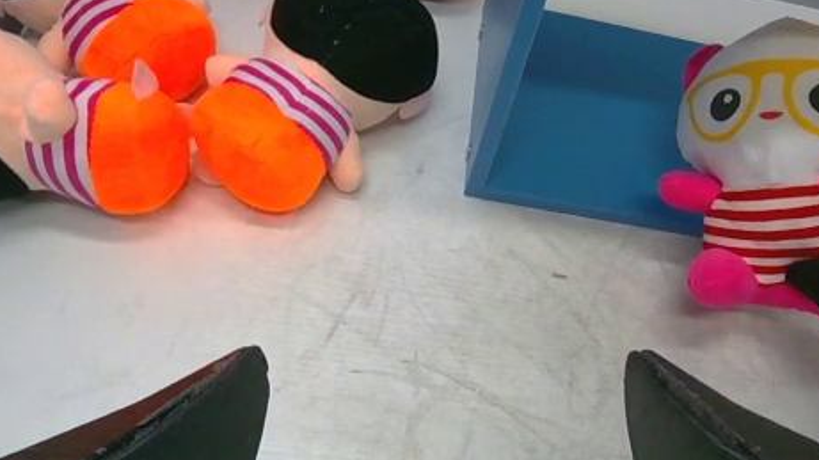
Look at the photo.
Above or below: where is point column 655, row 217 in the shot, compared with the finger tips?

above

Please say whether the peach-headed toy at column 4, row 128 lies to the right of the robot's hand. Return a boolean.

false

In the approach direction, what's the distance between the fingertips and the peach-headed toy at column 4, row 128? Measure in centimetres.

around 20.8 centimetres

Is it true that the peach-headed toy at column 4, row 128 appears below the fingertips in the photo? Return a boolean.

false

